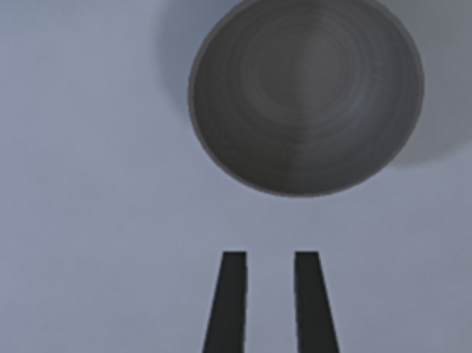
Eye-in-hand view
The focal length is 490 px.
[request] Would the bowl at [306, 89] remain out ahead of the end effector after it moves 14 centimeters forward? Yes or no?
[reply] Yes.
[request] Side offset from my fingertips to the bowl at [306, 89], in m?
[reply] right 0.023
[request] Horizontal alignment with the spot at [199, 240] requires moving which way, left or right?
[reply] left
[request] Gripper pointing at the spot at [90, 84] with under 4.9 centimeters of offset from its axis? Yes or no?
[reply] No.
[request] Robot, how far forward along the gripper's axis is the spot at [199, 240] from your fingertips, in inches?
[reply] 7.4
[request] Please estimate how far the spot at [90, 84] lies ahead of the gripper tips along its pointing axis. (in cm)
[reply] 18.4
